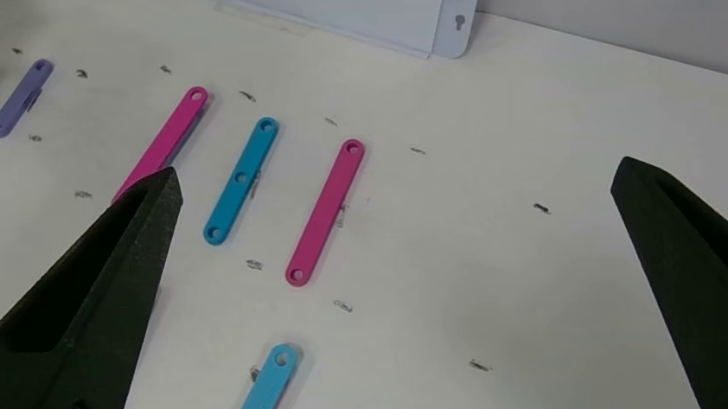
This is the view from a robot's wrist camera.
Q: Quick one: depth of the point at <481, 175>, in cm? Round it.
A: 44 centimeters.
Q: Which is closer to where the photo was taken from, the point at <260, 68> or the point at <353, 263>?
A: The point at <353, 263>.
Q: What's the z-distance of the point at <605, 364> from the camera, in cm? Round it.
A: 38 centimeters.
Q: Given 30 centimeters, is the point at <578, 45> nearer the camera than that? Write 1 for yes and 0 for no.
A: 0
